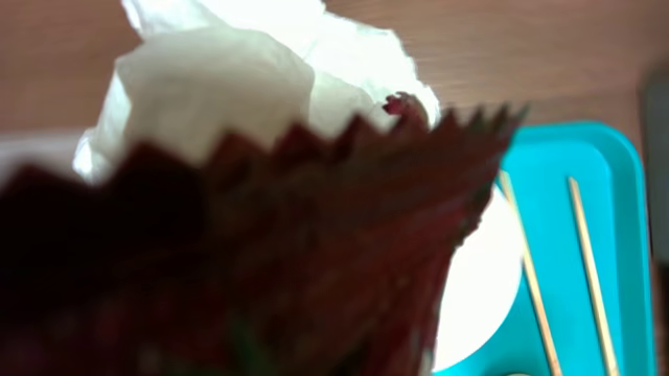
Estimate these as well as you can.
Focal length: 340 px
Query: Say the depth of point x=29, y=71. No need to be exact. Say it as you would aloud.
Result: twenty-nine centimetres
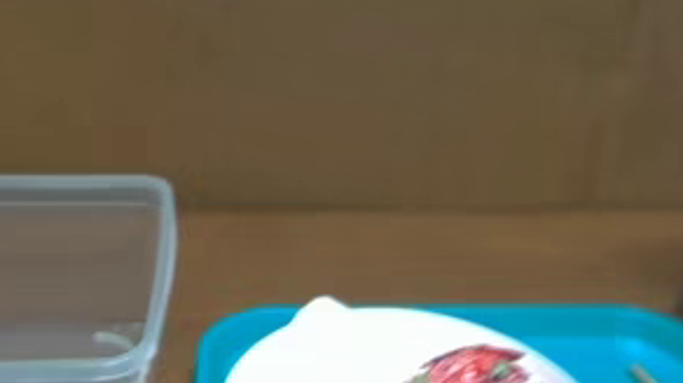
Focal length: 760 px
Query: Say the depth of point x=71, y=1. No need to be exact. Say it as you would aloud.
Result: fifty-six centimetres
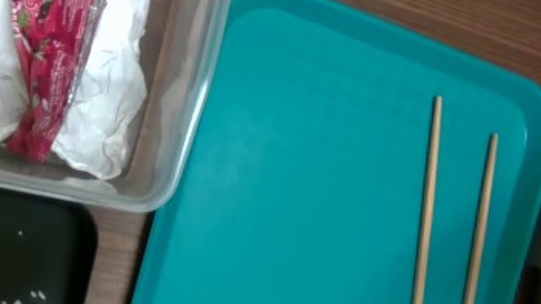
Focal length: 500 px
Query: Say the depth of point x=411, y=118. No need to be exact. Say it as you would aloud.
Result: forty-one centimetres
